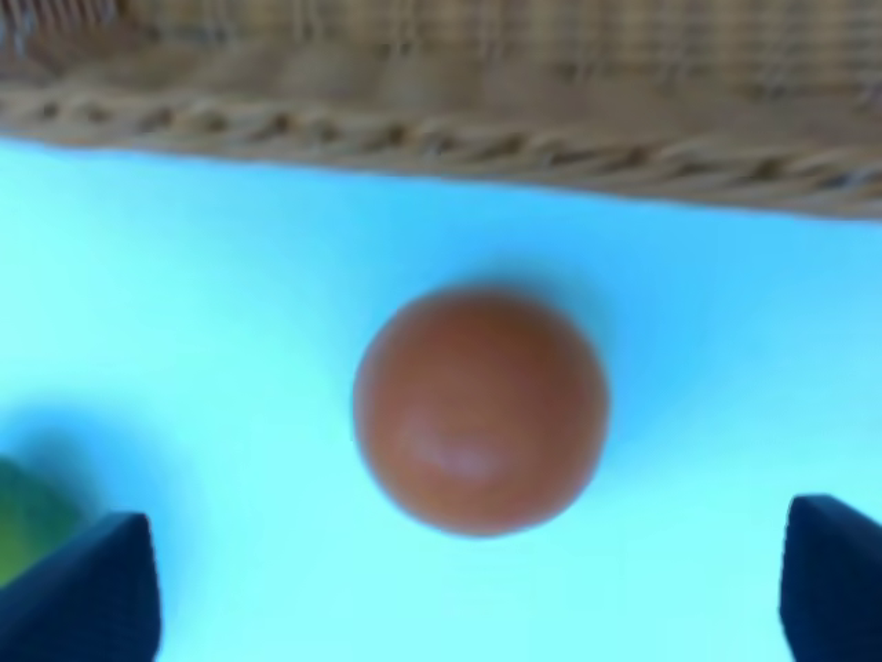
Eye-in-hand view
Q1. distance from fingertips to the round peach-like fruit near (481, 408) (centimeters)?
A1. 7.3 centimeters.

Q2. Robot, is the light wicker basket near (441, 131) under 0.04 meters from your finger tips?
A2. No.

